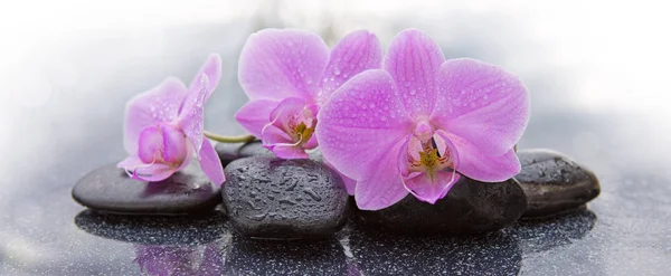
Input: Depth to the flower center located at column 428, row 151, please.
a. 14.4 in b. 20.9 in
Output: b. 20.9 in
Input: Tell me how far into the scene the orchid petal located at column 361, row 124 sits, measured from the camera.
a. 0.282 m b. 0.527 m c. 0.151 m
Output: b. 0.527 m
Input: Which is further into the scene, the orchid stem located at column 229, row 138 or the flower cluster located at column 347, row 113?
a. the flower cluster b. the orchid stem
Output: b. the orchid stem
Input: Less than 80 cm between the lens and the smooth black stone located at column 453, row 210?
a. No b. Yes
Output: b. Yes
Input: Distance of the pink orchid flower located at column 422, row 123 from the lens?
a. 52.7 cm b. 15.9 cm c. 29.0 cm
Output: a. 52.7 cm
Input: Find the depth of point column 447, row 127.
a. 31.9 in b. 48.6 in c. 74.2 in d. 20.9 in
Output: d. 20.9 in
